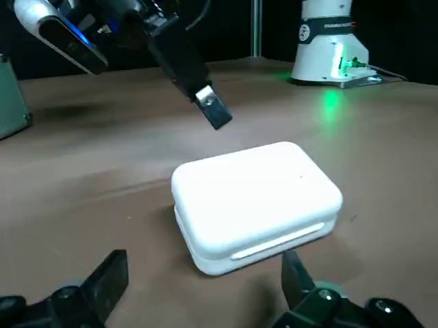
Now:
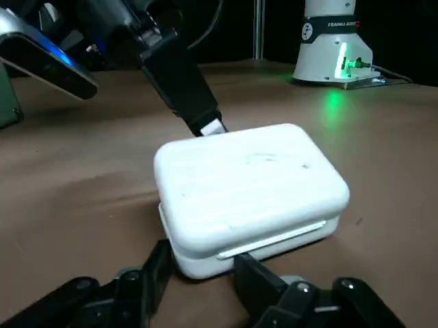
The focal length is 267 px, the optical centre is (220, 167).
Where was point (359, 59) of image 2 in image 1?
[355, 58]
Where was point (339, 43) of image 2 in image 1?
[336, 43]
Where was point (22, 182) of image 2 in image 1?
[40, 187]
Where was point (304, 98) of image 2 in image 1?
[302, 98]
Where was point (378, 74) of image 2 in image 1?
[374, 72]
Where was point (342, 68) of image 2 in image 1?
[339, 68]
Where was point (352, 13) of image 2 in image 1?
[347, 14]
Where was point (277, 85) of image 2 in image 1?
[276, 85]
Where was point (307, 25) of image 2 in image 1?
[304, 26]
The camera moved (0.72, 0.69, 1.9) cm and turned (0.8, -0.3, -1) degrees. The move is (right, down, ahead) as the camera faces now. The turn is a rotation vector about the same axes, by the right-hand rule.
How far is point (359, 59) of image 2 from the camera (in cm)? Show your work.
Same point in image 1: (355, 58)
Lens distortion: small
Without the rotation = (355, 58) rotated by (-0.8, 0.3, 1) degrees = (358, 64)
Disparity in y = 64 - 59 = 5 px, too small to triangulate
Depth by eye: about 61.8 cm
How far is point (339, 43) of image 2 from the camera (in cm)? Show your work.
Same point in image 1: (336, 43)
Lens distortion: small
Without the rotation = (336, 43) rotated by (-0.8, 0.3, 1) degrees = (339, 49)
Disparity in y = 49 - 43 = 6 px, too small to triangulate
Depth by eye: about 59.5 cm
